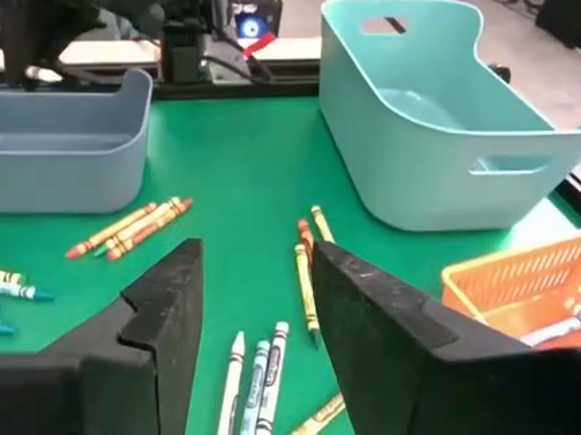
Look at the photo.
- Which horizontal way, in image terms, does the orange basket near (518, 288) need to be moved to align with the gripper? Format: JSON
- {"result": "left"}
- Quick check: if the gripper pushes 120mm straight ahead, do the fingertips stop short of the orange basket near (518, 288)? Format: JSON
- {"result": true}
